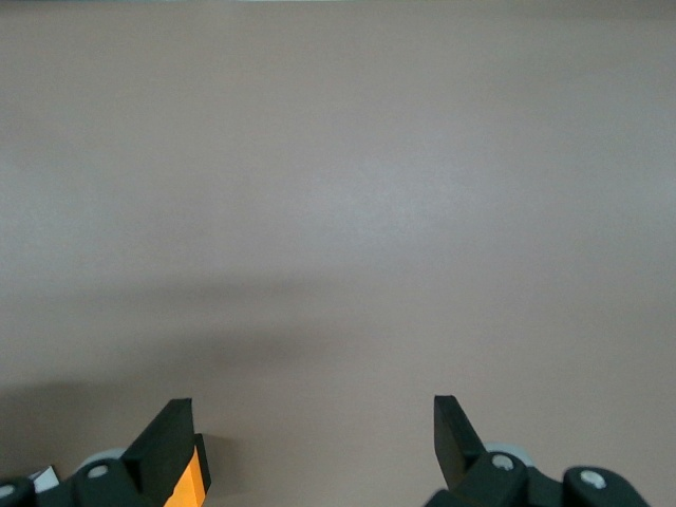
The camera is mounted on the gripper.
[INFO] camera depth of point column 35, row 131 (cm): 54.5
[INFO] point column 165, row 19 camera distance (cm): 54.2
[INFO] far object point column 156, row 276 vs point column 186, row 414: point column 156, row 276
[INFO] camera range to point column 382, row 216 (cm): 56.8
